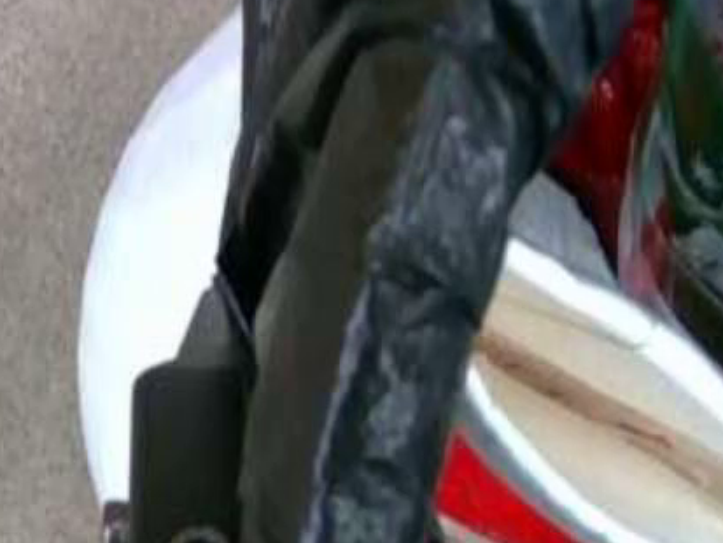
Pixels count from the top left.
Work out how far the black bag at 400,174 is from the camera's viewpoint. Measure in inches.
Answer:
3.1 inches.
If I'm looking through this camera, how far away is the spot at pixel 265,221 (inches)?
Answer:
4.2 inches.
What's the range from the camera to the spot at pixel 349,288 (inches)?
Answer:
3.0 inches.
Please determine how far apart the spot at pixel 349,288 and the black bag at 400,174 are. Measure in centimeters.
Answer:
0.9 centimeters.
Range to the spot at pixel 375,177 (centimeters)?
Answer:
8.0 centimeters.
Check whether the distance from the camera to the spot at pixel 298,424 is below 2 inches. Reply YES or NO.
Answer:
NO.
